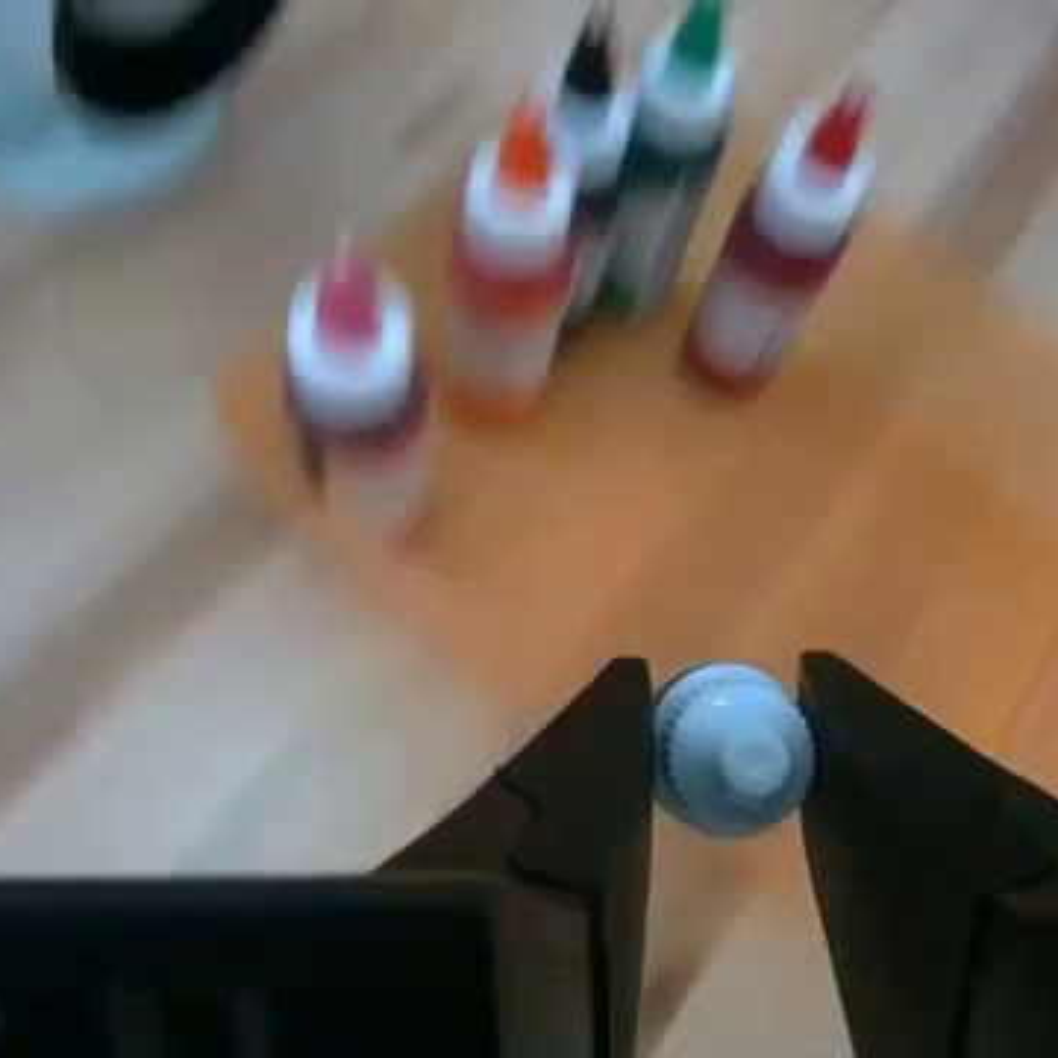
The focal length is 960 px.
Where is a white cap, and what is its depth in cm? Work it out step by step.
Position in the image: (736, 759)
Edges: (734, 665), (734, 836)
Size in pixels = 836 - 665 = 171 px
True size ~ 1.9 cm
Depth = focal length * true size / size in pixels = 960 * 1.9 / 171 = 10.7 cm
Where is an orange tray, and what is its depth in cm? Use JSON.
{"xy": [944, 512], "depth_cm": 34.1}
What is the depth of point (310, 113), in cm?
35.3
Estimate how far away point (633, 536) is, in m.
0.311
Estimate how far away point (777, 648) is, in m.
0.306
